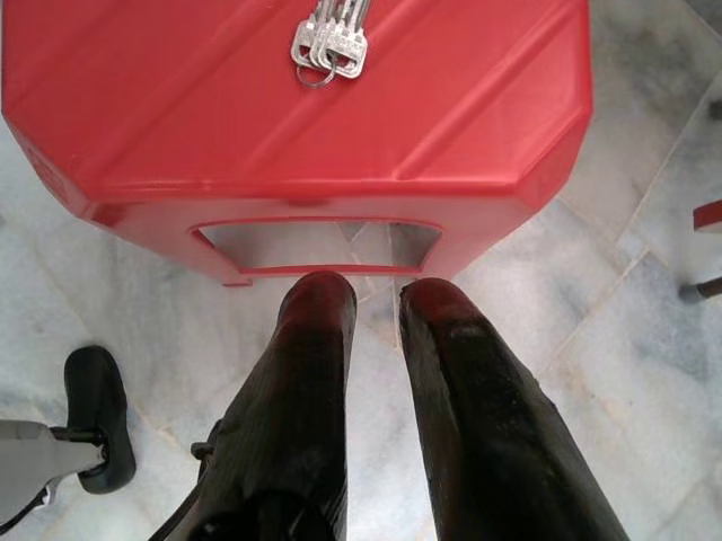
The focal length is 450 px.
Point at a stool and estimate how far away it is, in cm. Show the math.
Location: (202, 125)
Opposite edges: (18, 143), (581, 143)
Apparent span = 581 - 18 = 563 px
True span: about 25.0 cm
Distance from the camera = focal length * true span / apparent span = 450 * 25.0 / 563 = 20.0 cm
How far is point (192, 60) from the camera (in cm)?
19.6
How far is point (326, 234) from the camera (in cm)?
62.8
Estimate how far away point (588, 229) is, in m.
0.636
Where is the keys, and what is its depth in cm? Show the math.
Location: (329, 46)
Opposite edges: (292, 43), (367, 43)
Apparent span = 367 - 292 = 75 px
True span: about 3.2 cm
Distance from the camera = focal length * true span / apparent span = 450 * 3.2 / 75 = 19.2 cm
